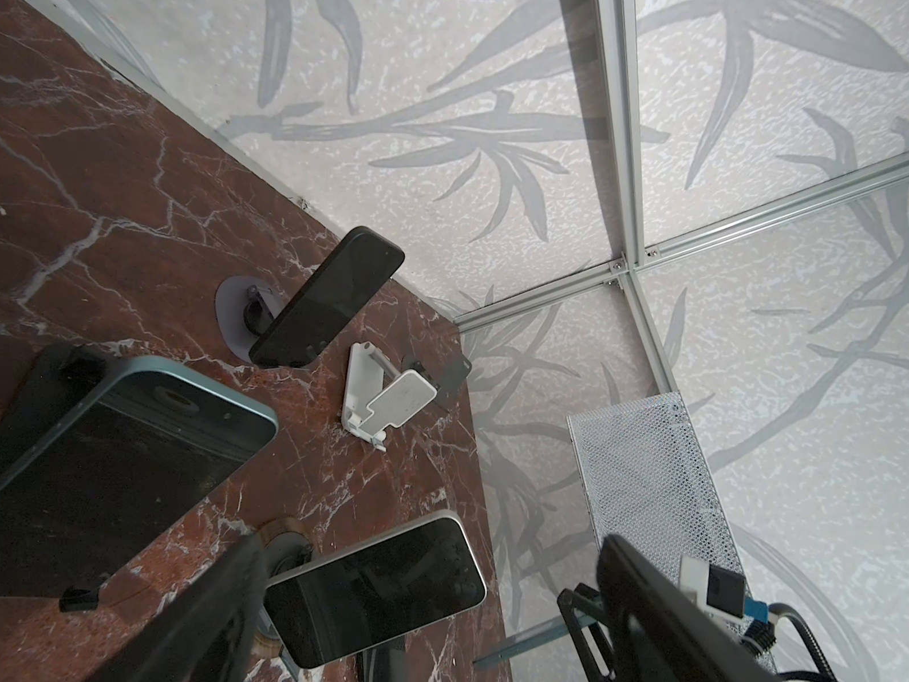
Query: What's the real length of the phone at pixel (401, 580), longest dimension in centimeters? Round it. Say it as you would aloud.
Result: fifteen centimetres
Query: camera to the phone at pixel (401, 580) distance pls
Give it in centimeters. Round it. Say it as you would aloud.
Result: twenty-six centimetres
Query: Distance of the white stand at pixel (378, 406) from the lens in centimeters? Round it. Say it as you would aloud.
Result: forty-four centimetres
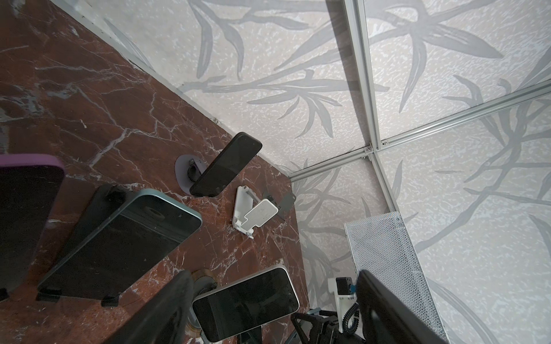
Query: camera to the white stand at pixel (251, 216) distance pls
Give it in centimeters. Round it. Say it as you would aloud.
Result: forty-six centimetres
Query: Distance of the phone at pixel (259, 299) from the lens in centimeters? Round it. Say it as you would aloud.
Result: twenty-eight centimetres
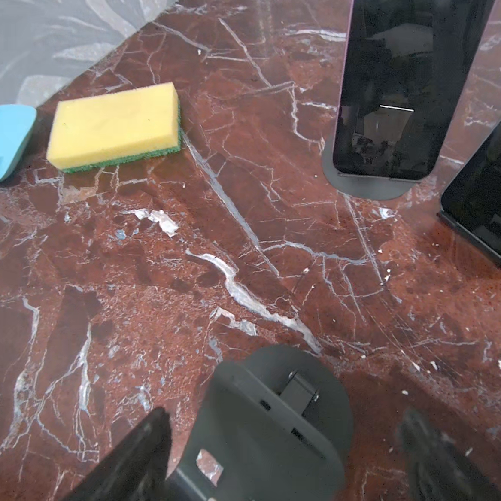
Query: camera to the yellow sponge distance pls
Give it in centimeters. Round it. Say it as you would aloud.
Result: twenty-seven centimetres
